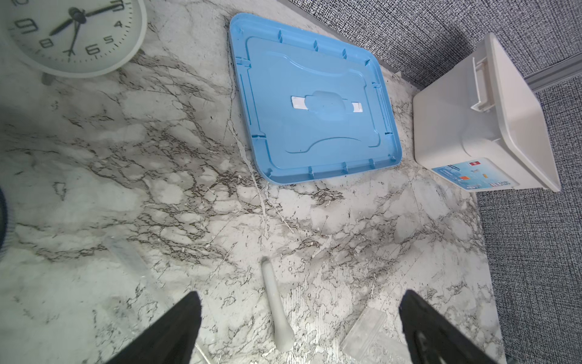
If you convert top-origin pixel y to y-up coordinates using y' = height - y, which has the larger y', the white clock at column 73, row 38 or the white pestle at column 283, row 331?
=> the white clock
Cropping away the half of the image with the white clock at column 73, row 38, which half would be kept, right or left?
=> right
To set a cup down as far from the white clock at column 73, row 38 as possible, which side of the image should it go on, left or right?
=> right
